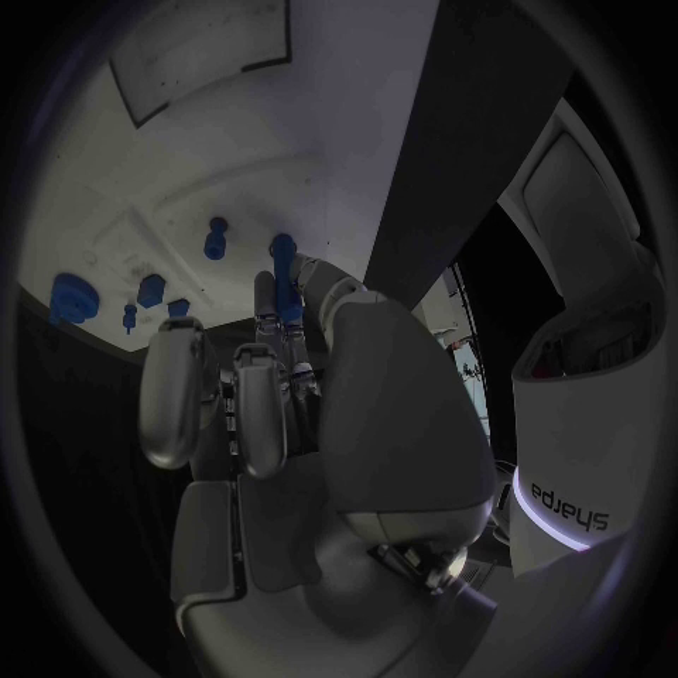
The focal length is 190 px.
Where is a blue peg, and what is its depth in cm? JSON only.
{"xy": [215, 238], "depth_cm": 9.4}
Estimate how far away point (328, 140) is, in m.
0.08
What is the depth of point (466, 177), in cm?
11.3
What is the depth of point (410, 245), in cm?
18.0
